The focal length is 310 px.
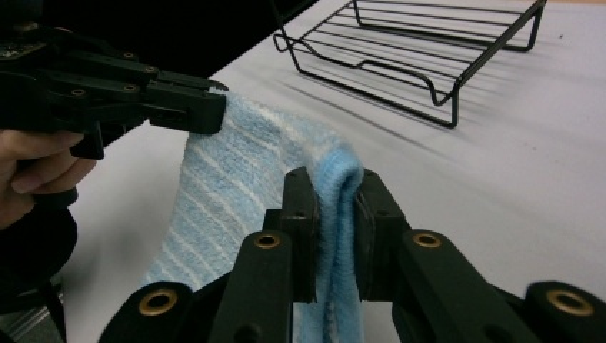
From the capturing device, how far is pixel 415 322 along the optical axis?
0.064 metres

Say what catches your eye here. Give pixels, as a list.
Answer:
- wire rack (415, 49)

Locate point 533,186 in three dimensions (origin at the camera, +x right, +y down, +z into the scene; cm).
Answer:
(14.1, 0.9, 18.7)

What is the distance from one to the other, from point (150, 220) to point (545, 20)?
40.5 cm

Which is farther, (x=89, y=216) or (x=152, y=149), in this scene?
(x=152, y=149)

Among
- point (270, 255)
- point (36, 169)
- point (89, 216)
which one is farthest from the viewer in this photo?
point (89, 216)

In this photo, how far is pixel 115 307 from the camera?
23.3 centimetres

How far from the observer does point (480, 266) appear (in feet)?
0.553

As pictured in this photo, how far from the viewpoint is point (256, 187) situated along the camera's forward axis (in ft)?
0.497

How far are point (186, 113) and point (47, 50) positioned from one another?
8.0cm

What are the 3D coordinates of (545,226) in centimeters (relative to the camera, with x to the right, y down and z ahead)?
(13.5, 3.1, 17.1)

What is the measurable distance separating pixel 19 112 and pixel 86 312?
0.565ft

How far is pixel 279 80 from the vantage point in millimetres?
373

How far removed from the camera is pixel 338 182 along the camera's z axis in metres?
0.088

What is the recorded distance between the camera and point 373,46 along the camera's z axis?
35.2 cm

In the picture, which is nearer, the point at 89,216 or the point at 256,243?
the point at 256,243

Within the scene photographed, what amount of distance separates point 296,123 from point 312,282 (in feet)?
0.210

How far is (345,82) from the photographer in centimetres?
32.5
